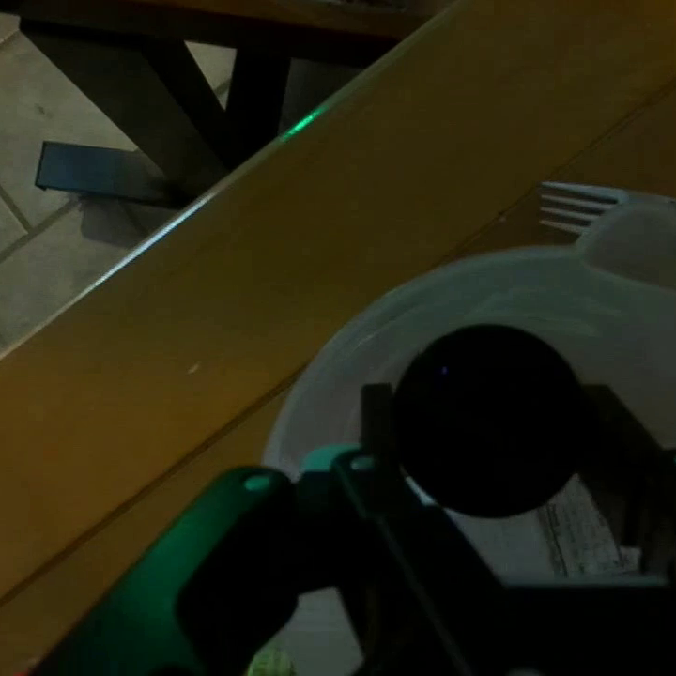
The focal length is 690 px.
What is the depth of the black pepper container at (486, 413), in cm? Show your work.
Physical span ≈ 4.4 cm
Edge pixels: (489, 326), (489, 517)
Span in pixels = 517 - 326 = 191 px
Distance from the camera = focal length × physical span / span in pixels = 690 × 4.4 / 191 = 15.9 cm
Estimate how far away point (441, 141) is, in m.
0.293
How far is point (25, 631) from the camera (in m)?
0.283
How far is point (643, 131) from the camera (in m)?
0.291
